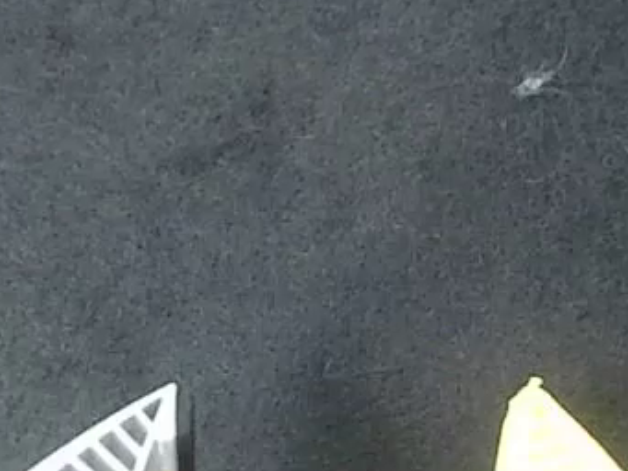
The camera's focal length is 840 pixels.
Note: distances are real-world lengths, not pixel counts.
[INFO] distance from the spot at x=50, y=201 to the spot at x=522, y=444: 0.102 metres
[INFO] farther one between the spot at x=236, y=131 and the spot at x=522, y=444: the spot at x=236, y=131
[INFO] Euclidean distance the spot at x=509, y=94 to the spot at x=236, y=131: 0.054 metres
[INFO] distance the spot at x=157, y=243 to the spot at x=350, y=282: 0.039 metres
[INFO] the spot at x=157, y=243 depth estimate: 0.165 metres
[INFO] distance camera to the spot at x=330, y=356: 0.163 metres
